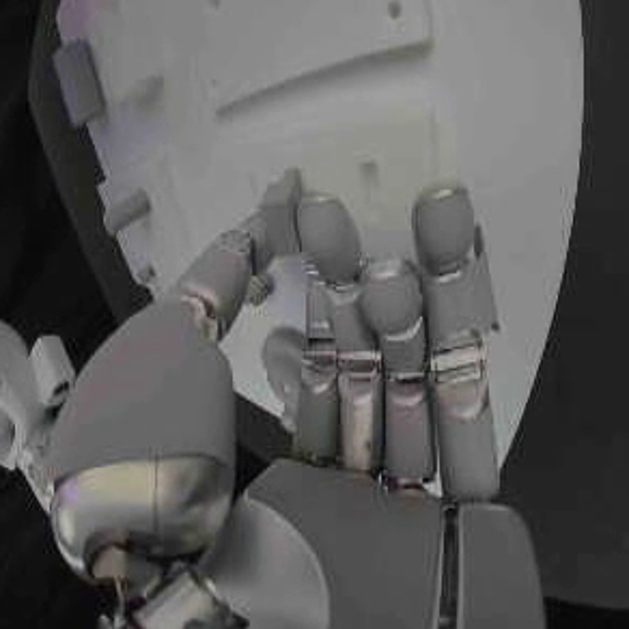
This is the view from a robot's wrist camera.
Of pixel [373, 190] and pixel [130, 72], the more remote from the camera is pixel [130, 72].
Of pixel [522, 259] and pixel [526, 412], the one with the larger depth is pixel [526, 412].
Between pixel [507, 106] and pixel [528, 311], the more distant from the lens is pixel [528, 311].
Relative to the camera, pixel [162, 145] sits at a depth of 17.2 cm.
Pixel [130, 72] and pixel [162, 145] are 4.8 cm apart.
